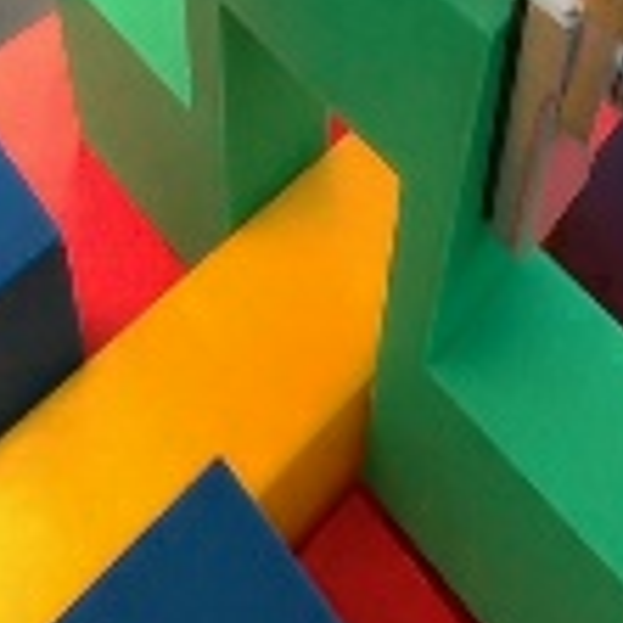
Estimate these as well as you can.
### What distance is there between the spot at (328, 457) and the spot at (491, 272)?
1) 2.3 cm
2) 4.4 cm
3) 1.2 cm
2)

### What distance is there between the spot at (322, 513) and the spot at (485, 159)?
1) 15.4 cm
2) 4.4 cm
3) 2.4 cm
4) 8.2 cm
4)

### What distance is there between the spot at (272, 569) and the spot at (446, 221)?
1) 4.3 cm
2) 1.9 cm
1)

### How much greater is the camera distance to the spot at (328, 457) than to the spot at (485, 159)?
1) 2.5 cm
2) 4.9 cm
2)

